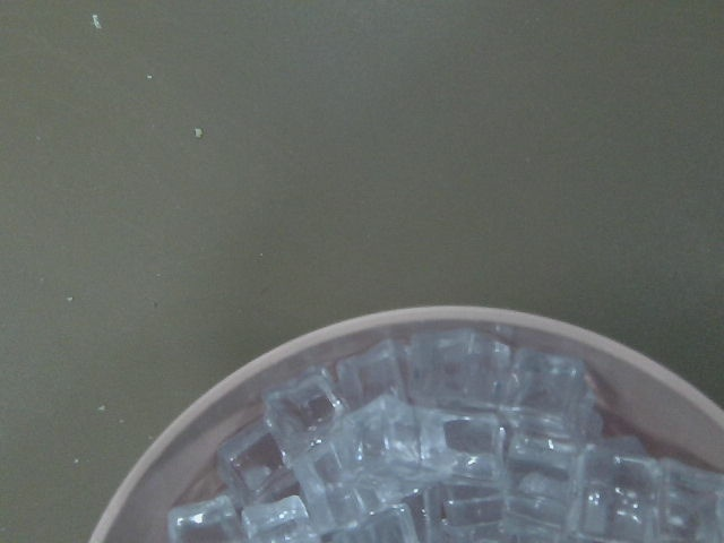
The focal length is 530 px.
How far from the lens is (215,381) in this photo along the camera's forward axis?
0.758 feet

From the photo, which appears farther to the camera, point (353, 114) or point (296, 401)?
point (353, 114)

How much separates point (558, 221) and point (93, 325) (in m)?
0.21

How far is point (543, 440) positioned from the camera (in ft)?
0.53

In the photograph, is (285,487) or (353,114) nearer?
(285,487)

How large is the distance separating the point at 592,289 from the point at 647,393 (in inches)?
3.81

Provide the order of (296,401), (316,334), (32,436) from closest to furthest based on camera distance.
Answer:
(316,334) < (296,401) < (32,436)

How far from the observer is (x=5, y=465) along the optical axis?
0.754 feet

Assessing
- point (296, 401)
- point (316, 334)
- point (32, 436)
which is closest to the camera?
point (316, 334)

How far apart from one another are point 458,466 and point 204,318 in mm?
128

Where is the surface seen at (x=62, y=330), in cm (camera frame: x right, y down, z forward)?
(-13.3, 2.5, 23.3)

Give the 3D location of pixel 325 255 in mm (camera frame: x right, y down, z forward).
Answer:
(-17, -9, 234)

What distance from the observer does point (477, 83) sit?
0.782 feet

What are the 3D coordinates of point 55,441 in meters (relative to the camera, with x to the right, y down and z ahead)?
(-0.135, 0.073, 0.230)

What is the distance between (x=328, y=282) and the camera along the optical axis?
0.23 metres

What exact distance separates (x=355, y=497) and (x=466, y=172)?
144mm

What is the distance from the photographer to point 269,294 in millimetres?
233

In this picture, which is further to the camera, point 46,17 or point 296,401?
point 46,17

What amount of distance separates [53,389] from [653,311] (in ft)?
0.87

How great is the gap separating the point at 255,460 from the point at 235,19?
0.19 metres

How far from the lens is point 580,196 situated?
23.4 centimetres

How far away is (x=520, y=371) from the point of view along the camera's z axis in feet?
0.53

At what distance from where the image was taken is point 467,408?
0.16 m
